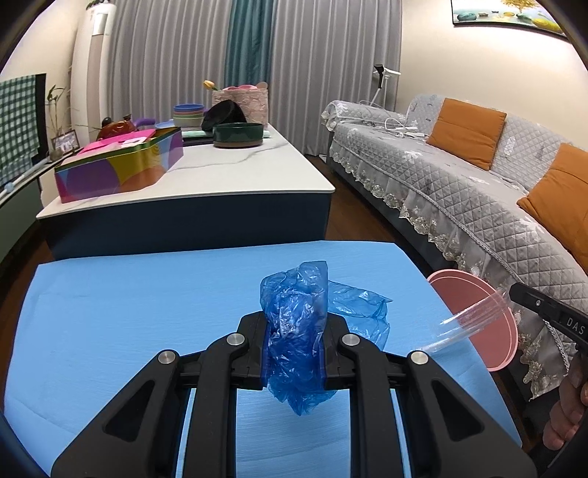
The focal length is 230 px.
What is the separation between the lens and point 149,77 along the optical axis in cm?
132.0

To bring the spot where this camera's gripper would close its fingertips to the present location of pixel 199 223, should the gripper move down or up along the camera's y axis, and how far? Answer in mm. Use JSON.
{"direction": "up", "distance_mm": 59}

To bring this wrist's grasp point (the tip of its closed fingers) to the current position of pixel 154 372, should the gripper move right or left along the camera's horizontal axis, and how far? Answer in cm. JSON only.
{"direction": "left", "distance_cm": 4.4}

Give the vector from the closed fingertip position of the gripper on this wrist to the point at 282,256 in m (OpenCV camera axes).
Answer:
(-0.018, -0.010, 0.216)

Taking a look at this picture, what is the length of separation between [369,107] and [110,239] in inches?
72.47

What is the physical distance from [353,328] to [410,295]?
24.3 centimetres

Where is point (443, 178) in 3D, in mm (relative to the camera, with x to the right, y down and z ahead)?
(517, -215, 644)

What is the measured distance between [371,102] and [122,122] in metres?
2.161

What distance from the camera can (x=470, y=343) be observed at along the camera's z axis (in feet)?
0.709

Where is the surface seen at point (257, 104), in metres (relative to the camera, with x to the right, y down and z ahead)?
(-0.135, -0.492, 0.714)

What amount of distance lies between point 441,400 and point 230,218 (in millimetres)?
320

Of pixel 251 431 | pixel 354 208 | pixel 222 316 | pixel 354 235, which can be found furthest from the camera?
pixel 354 208

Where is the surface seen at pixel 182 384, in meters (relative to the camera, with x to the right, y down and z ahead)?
(-0.038, 0.049, 0.058)

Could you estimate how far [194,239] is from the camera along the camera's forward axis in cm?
32.7

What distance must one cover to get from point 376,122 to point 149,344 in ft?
6.073

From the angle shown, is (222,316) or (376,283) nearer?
(222,316)

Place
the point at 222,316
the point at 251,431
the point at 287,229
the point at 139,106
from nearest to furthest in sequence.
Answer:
the point at 251,431 → the point at 222,316 → the point at 287,229 → the point at 139,106

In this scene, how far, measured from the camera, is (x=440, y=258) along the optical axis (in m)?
0.690

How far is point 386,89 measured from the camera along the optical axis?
1.776 m

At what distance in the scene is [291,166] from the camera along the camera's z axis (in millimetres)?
418

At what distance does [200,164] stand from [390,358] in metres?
0.454

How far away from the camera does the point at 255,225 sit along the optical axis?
0.337 m

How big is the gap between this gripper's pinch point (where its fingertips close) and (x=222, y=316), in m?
0.156

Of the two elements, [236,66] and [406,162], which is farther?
[236,66]

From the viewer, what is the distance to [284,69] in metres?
1.608

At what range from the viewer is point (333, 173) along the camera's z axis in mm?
1722

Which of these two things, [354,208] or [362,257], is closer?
[362,257]
